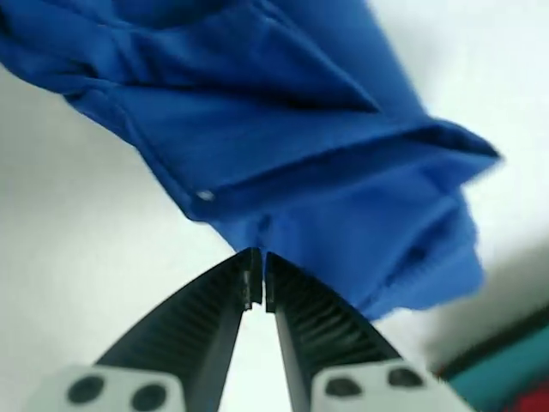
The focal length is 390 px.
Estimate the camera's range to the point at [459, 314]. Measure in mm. 199 millimeters.
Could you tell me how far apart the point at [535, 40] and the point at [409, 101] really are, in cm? 6.0 centimeters.
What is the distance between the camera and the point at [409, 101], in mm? 149 millimeters.
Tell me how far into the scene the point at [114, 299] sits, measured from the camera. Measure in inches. 7.5 inches.
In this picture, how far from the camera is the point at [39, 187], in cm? 17.0 centimeters.
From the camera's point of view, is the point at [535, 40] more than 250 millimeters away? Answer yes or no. No.
